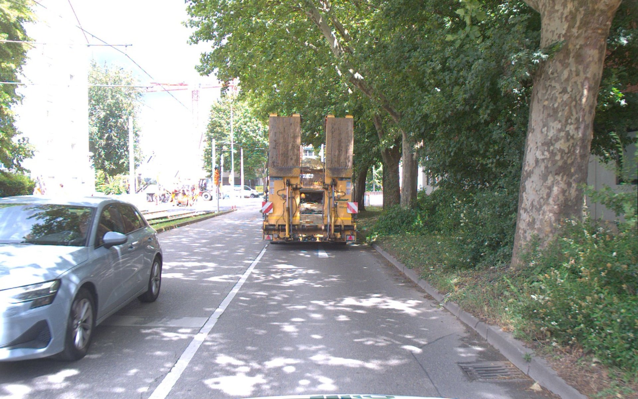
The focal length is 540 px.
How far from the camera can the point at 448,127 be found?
9142 mm

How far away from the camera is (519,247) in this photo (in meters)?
7.15

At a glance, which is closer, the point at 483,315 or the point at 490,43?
the point at 483,315

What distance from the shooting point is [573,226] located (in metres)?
5.68

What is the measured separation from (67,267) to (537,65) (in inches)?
227

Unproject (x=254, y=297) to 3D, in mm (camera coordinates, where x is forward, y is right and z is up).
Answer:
(8010, -1042, -1431)

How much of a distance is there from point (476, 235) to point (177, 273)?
542cm

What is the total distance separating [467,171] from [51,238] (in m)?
7.12

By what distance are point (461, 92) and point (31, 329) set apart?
603 cm

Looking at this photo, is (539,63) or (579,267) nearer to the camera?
(579,267)

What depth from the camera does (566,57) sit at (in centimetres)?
670

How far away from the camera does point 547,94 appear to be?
270 inches

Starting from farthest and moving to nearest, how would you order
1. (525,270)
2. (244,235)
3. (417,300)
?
(244,235) → (417,300) → (525,270)

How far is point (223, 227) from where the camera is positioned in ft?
75.1

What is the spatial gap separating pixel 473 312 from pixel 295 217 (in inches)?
316

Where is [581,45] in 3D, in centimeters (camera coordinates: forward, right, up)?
(661, 317, 177)

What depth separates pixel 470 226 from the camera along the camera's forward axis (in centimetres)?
861

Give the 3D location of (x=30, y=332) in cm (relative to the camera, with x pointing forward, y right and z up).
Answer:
(457, -250, -110)

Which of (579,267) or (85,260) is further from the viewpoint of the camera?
(85,260)

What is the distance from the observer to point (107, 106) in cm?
7369

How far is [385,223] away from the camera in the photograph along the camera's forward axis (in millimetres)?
17021

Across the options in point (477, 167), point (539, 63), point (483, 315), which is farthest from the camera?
point (477, 167)

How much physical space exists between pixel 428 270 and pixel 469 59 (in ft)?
11.7
